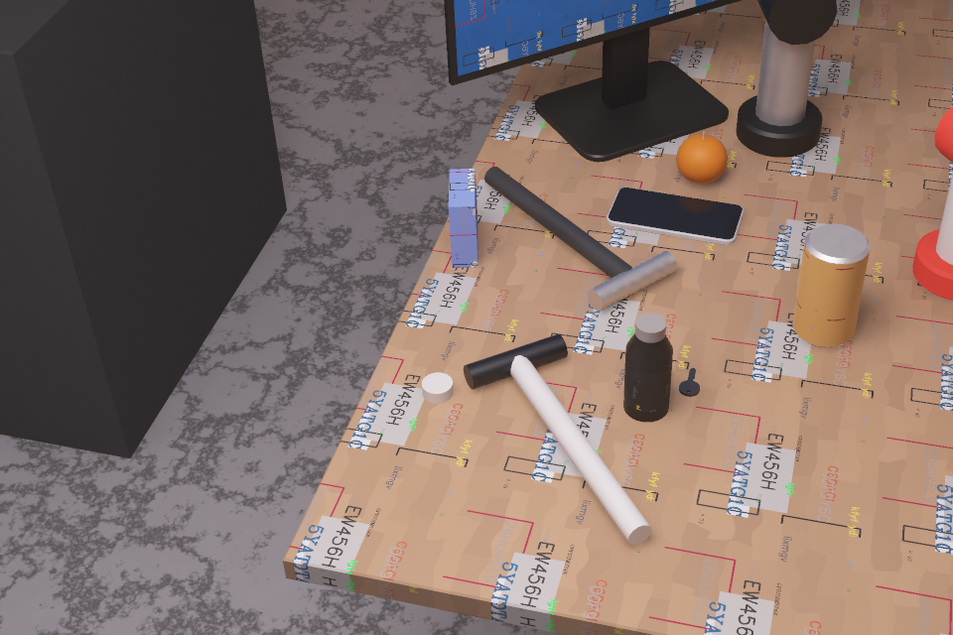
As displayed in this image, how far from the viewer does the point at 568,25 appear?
171.7 centimetres

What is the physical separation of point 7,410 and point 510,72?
5.406ft

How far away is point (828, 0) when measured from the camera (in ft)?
5.34

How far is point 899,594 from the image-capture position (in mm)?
1240

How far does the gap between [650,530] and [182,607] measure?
4.336ft

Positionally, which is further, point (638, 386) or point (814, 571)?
point (638, 386)

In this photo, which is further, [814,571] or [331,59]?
[331,59]

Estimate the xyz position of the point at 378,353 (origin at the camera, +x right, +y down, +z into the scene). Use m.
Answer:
(-0.202, 0.075, 2.864)

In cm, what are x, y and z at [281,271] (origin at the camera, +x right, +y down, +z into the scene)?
(-43.3, -10.3, 308.3)

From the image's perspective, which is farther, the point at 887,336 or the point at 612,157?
the point at 612,157

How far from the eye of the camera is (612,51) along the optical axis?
178.9cm

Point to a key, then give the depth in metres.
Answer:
[690, 385], 1.449 metres

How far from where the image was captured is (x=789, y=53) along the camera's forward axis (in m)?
1.69

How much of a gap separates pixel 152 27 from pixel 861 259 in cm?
152.4

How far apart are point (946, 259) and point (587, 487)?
506 millimetres

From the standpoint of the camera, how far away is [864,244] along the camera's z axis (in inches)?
56.14

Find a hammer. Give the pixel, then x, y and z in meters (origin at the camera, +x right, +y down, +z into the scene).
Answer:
(586,245), at (0.127, -0.083, 1.603)

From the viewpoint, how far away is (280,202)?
10.515 ft

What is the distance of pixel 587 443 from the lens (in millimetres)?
1364
